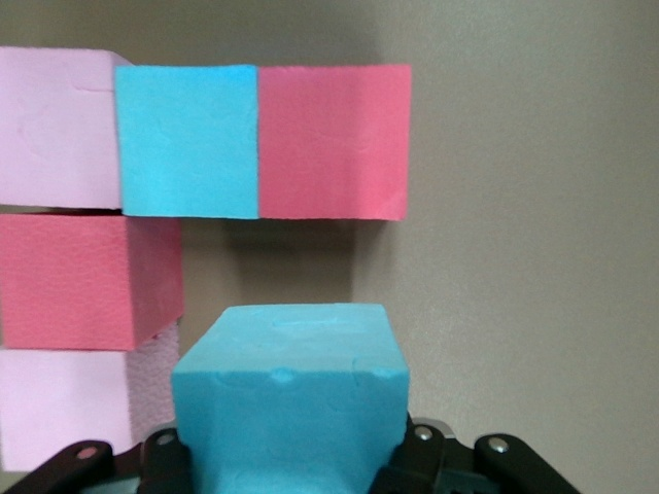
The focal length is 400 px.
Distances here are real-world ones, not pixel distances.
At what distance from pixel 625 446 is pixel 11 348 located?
322 millimetres

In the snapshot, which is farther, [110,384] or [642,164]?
[642,164]

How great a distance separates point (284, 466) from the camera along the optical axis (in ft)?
0.34

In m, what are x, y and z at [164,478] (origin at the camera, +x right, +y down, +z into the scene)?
(-0.038, 0.052, 0.089)

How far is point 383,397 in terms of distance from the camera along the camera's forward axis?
100 mm

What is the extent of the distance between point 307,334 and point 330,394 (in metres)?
0.03

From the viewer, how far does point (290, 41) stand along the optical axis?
0.690 ft

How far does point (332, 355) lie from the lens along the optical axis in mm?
107

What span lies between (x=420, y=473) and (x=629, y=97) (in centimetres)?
21.7

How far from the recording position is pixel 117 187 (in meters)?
0.16

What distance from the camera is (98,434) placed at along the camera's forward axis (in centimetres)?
17.8

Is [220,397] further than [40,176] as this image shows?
No

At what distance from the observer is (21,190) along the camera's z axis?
164 mm

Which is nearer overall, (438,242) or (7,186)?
(7,186)

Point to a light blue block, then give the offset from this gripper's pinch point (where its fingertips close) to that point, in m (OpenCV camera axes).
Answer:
[289, 396], offset (0.000, -0.023, -0.064)

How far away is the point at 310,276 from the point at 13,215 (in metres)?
0.14

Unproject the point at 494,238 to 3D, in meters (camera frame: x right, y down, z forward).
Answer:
(0.089, -0.006, 0.217)

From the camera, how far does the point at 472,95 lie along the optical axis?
208mm
